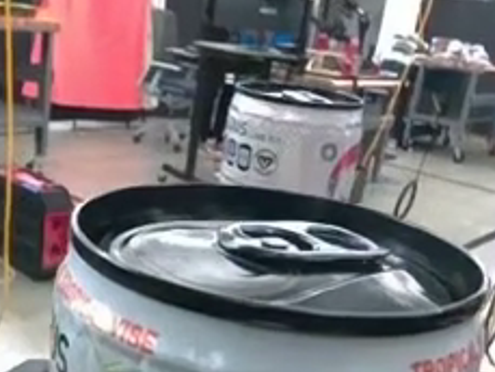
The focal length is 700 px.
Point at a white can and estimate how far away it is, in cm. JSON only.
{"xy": [295, 130], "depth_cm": 27.5}
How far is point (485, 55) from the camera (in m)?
5.99
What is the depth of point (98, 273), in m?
0.08
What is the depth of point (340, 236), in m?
0.10
